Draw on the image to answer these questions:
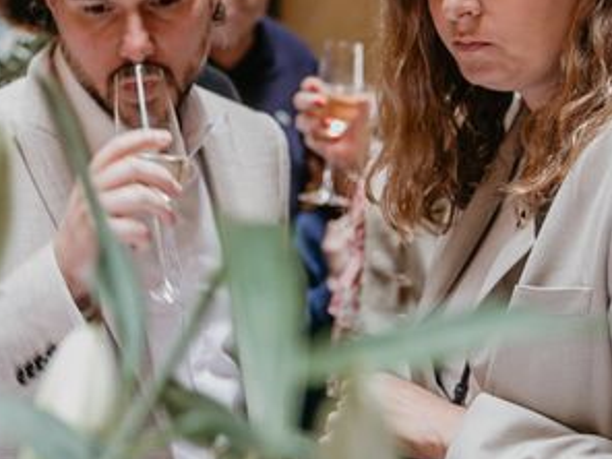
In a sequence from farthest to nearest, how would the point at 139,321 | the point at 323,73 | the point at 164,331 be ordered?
the point at 323,73
the point at 164,331
the point at 139,321

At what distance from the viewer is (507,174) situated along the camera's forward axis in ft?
6.01

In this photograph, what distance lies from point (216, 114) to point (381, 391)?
0.59 metres

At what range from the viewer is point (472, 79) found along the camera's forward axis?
5.43 ft

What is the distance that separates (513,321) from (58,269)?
3.36ft

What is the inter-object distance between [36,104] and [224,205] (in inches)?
9.9

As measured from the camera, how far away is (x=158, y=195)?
1464mm

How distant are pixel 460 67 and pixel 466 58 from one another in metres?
0.10

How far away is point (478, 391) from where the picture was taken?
1.62 meters

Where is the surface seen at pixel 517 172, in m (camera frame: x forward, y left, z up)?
(1.79, -0.22, 0.06)

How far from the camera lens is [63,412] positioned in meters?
0.65

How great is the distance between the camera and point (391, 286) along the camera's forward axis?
2.20m

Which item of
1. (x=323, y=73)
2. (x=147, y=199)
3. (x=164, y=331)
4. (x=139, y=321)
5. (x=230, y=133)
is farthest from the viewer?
(x=323, y=73)

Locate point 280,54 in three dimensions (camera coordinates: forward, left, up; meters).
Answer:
(4.20, 0.06, 0.43)

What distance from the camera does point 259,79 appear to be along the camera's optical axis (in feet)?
13.6

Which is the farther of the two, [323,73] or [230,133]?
[323,73]

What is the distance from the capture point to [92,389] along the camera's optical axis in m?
0.66

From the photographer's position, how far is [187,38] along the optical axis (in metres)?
1.84

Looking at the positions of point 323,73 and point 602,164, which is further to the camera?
point 323,73

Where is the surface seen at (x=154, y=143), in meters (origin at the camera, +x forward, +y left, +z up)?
(1.51, 0.13, 0.08)

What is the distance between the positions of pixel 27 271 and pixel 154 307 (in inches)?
7.5

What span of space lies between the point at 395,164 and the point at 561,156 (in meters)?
0.38

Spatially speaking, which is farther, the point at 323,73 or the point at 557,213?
the point at 323,73
